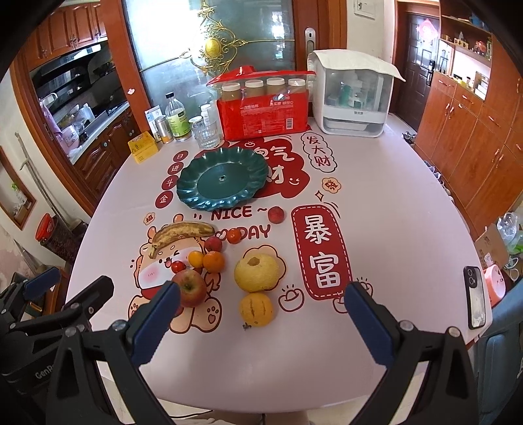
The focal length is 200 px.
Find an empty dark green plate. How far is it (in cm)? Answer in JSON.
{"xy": [223, 177], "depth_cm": 50.7}
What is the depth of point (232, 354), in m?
0.273
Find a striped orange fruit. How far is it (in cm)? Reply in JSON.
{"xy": [256, 309], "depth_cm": 27.1}
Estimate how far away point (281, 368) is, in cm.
25.4
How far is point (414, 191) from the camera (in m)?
0.440
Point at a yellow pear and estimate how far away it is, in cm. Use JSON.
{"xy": [257, 272], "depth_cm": 29.3}
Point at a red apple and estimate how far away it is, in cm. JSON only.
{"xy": [189, 288], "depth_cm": 29.6}
